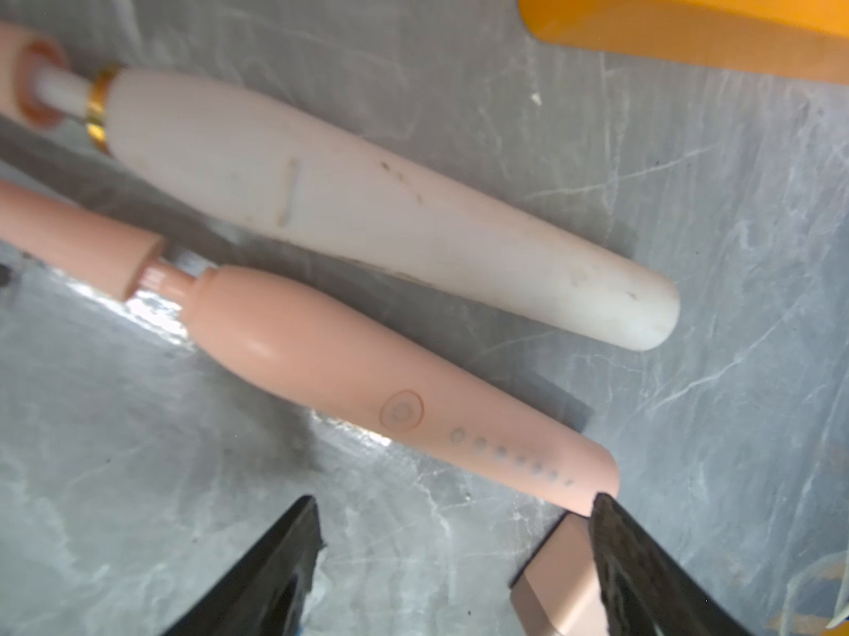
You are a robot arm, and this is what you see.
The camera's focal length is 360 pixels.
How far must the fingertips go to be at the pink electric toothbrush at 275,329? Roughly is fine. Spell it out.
Sixty-four millimetres.

